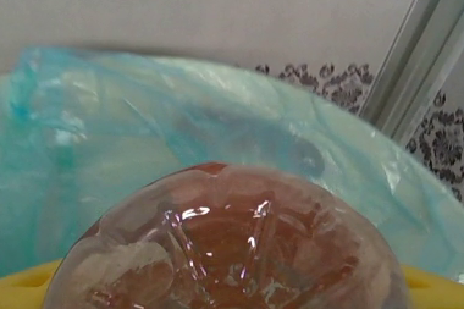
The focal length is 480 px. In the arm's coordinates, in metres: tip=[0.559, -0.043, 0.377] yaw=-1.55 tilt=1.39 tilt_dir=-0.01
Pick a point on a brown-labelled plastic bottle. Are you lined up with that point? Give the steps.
Brown-labelled plastic bottle: pixel (226, 286)
Where the gripper would land, going straight down: (223, 283)
Offset right in the picture: about -0.003 m
Offset up in the picture: about -0.017 m
Picture right, in the arm's axes = (cos(yaw), sin(yaw)) = (cos(-1.55), sin(-1.55)) = (0.021, -1.000)
Picture up, in the arm's axes = (-sin(yaw), cos(yaw)) = (1.000, 0.021)
Move = offset right * picture right + offset up * picture up = -0.003 * (0.021, -1.000) + (-0.017) * (1.000, 0.021) = (-0.017, 0.003) m
Target = tip + move = (0.559, -0.043) + (-0.017, 0.003) = (0.542, -0.040) m
Distance to move = sqrt((-0.017)^2 + 0.003^2) = 0.017 m
Lined up (within 0.02 m)? 0.017 < 0.02, so yes
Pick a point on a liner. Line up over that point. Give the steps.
Liner: pixel (62, 152)
Where the gripper would land, going straight down: (223, 283)
Offset right in the picture: about -0.063 m
Offset up in the picture: about 0.123 m
Picture right, in the arm's axes = (cos(yaw), sin(yaw)) = (cos(-1.55), sin(-1.55)) = (0.021, -1.000)
Picture up, in the arm's axes = (-sin(yaw), cos(yaw)) = (1.000, 0.021)
Move = offset right * picture right + offset up * picture up = -0.063 * (0.021, -1.000) + 0.123 * (1.000, 0.021) = (0.122, 0.066) m
Target = tip + move = (0.559, -0.043) + (0.122, 0.066) = (0.681, 0.023) m
Distance to move = sqrt(0.122^2 + 0.066^2) = 0.139 m
Lined up before moving (within 0.02 m)? 0.139 >= 0.02, so no
